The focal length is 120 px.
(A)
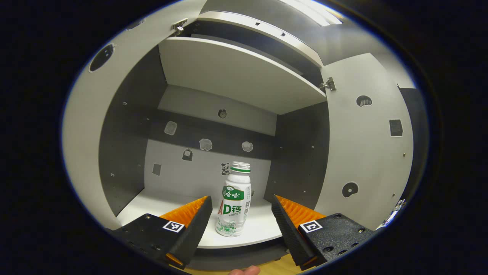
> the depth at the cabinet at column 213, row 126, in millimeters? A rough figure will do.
417 millimetres
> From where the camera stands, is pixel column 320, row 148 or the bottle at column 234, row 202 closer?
the bottle at column 234, row 202
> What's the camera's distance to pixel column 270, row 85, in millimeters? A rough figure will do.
311 millimetres
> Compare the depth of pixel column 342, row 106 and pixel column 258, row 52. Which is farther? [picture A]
pixel column 258, row 52
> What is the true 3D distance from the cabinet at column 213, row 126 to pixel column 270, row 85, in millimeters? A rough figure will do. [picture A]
244 millimetres
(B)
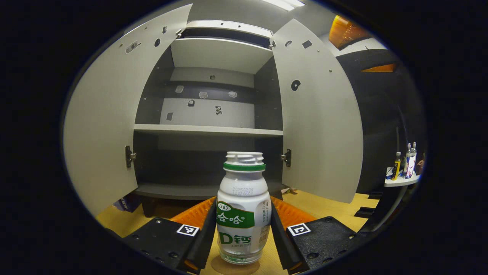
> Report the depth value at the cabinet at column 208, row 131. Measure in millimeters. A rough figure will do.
312 millimetres
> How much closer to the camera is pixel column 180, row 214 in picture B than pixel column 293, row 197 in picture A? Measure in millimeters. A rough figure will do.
257 millimetres
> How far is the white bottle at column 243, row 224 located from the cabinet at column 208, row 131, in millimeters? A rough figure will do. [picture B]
271 millimetres
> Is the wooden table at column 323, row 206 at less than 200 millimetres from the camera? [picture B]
no
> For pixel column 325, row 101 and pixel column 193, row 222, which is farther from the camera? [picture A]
pixel column 325, row 101
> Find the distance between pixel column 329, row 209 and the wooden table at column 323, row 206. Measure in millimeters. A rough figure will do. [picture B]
41 millimetres
